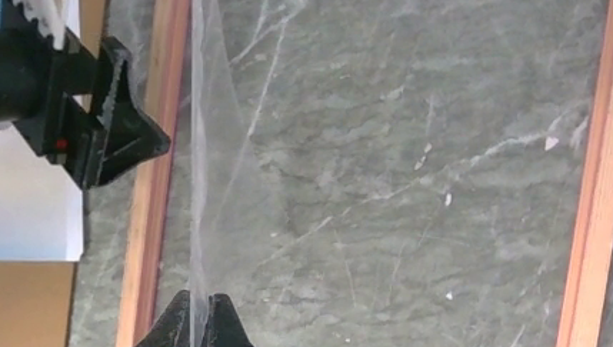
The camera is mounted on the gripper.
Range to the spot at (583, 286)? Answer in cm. roughly 42.2 centimetres
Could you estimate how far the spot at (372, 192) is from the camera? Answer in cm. roughly 46.2 centimetres
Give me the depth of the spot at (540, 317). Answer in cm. roughly 43.3 centimetres
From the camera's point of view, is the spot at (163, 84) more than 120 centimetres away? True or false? false
